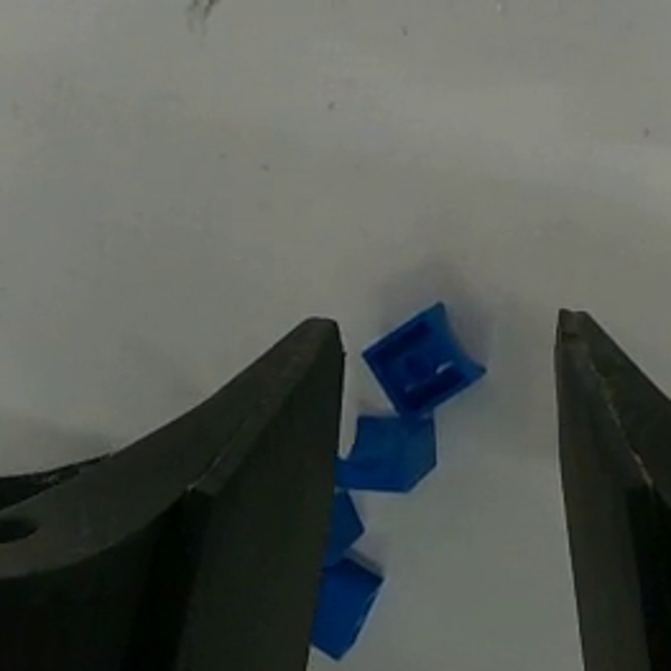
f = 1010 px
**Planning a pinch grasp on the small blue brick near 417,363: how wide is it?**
A grasp on the small blue brick near 417,363 requires a jaw opening of about 0.7 inches.

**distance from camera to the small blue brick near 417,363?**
By my estimate, the small blue brick near 417,363 is 7.3 inches from the camera.

